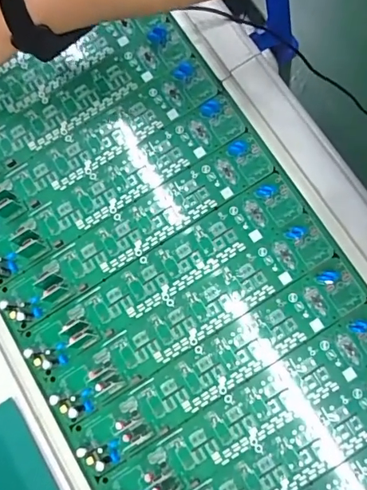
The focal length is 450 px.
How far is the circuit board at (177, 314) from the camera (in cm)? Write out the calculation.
Edges: (53, 387), (314, 222)
Physical size ≈ 27.1 cm
Size in pixels = sqrt((314 - 53)^2 + (387 - 222)^2) = 309 px
Depth = focal length * physical size / size in pixels = 450 * 27.1 / 309 = 39.5 cm
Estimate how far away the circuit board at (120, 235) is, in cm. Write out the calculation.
Edges: (16, 302), (259, 146)
Physical size ≈ 26.4 cm
Size in pixels = sqrt((259 - 16)^2 + (302 - 146)^2) = 289 px
Depth = focal length * physical size / size in pixels = 450 * 26.4 / 289 = 41.1 cm
